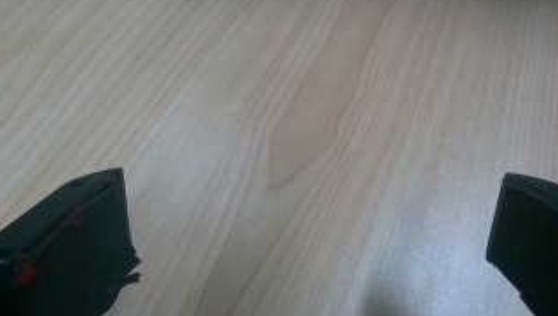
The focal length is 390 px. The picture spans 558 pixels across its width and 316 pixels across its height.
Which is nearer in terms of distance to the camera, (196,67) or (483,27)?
(196,67)

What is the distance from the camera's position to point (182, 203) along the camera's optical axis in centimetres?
13.7

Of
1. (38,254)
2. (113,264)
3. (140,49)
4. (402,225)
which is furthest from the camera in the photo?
(140,49)

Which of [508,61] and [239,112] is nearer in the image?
[239,112]

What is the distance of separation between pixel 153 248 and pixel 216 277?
0.023 metres

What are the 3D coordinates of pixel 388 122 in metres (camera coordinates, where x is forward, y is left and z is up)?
(0.161, -0.045, 0.014)

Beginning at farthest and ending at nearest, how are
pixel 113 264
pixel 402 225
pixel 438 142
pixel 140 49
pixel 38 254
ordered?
1. pixel 140 49
2. pixel 438 142
3. pixel 402 225
4. pixel 113 264
5. pixel 38 254

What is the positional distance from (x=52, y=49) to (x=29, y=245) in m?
0.148

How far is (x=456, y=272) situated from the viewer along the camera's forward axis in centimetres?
12.7

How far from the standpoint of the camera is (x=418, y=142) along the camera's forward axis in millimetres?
156

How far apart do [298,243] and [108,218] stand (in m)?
0.068

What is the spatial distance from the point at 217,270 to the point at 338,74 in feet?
0.329

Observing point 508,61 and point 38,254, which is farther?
point 508,61

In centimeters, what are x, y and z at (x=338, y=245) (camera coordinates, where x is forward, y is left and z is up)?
(13.1, -2.0, -2.9)

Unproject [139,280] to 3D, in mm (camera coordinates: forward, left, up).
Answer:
(121, 44, -39)

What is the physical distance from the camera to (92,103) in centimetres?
16.0

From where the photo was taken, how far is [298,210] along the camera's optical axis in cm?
13.7

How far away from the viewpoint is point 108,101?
16.1cm

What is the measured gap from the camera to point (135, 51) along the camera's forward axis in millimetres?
178

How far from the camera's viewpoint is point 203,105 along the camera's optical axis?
162 mm

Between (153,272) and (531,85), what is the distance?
0.176m

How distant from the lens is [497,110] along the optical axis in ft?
0.549

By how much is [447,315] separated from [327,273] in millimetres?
39
